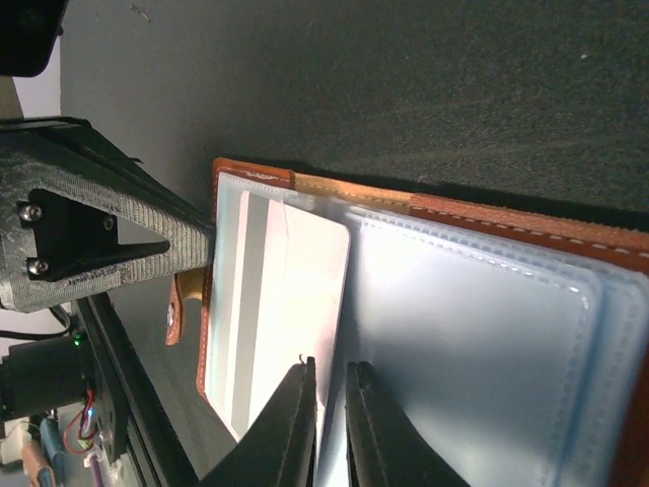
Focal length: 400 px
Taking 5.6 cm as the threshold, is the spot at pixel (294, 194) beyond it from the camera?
yes

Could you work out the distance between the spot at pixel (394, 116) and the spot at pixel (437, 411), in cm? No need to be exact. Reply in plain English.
Going straight from the spot at pixel (394, 116) to the spot at pixel (437, 411) covers 6 cm.

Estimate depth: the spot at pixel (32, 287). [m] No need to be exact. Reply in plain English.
The camera sees the spot at pixel (32, 287) at a depth of 0.15 m.

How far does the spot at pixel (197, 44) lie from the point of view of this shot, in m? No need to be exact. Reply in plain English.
The estimated depth of the spot at pixel (197, 44) from the camera is 0.17 m.

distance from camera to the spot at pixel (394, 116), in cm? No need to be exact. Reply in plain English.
The camera is separated from the spot at pixel (394, 116) by 9 cm.

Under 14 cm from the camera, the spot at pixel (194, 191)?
no

